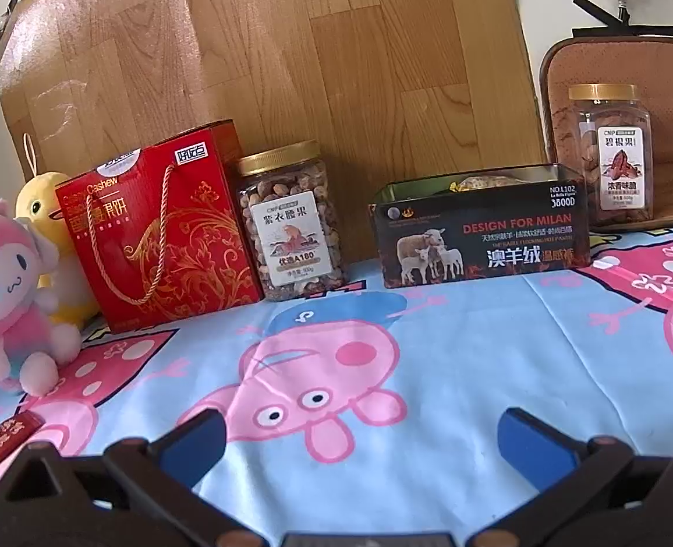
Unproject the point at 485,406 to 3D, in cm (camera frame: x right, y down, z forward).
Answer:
(8.3, 7.4, 22.4)

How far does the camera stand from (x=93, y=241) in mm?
410

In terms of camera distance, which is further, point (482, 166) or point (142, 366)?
point (482, 166)

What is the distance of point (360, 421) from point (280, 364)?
9.9 cm

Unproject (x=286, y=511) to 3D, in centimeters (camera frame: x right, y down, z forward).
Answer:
(-2.7, 11.6, 18.8)

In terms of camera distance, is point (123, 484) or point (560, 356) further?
point (560, 356)

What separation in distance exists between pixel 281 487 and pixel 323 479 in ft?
0.075

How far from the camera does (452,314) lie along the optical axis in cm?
33.0

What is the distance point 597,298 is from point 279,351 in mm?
255

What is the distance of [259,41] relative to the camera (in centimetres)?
47.6

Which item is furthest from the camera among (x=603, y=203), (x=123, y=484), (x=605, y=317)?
(x=603, y=203)

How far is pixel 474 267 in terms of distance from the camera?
1.245 ft

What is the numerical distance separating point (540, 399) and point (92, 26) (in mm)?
668

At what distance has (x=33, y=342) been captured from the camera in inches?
14.71

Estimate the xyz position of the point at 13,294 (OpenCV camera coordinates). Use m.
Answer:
(-0.328, 0.013, 0.347)

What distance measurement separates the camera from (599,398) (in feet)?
0.653

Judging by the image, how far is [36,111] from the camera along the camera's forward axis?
0.500 m

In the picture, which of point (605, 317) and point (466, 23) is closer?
point (605, 317)

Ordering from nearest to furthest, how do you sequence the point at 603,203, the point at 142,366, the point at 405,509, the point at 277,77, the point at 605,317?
the point at 405,509
the point at 605,317
the point at 142,366
the point at 603,203
the point at 277,77

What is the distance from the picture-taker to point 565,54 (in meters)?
0.449

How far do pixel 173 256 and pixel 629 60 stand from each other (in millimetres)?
624

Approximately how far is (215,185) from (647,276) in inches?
16.10

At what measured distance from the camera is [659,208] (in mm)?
431
